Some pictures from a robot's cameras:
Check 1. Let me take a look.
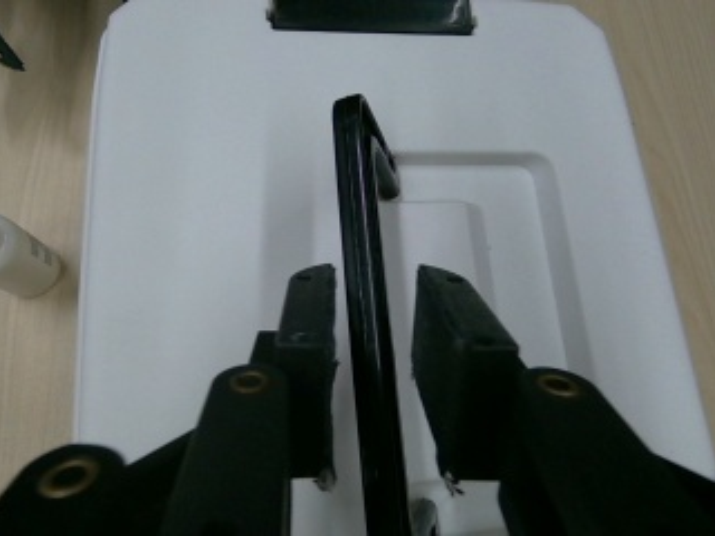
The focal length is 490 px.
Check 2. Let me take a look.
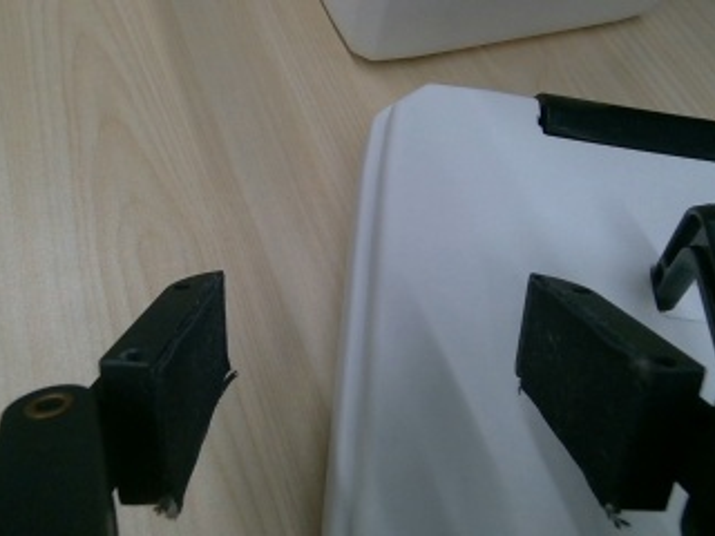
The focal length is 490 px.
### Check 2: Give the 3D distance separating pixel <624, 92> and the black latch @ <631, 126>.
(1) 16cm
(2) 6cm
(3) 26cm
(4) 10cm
2

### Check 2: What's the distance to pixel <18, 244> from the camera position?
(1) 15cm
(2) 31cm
1

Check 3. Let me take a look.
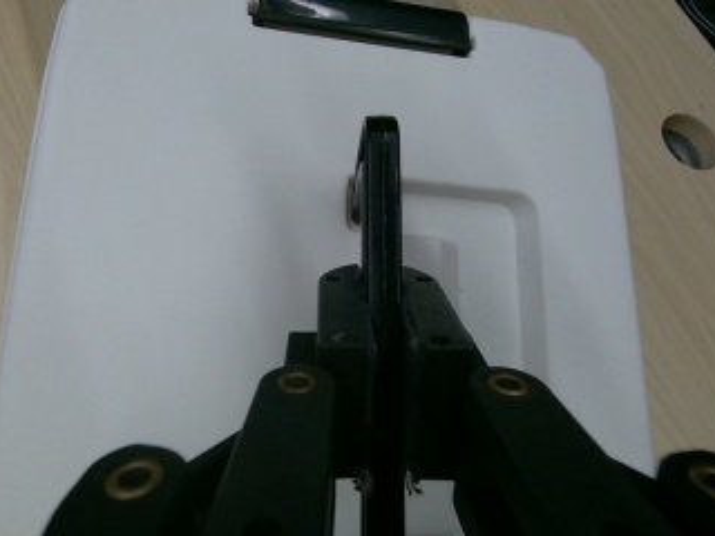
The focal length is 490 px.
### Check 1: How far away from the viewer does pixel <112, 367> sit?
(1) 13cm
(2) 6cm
1

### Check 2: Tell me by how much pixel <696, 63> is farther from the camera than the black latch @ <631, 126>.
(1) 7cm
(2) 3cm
1

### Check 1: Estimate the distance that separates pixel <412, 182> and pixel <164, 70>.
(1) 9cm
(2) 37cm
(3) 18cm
1

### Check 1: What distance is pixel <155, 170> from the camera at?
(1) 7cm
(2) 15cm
2

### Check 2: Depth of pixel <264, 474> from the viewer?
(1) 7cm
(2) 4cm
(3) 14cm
3

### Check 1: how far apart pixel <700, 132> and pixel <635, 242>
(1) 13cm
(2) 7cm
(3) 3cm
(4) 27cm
4

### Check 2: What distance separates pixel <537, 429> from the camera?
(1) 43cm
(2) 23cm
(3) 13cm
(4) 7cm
3

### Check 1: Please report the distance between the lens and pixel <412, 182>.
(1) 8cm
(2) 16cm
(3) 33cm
2

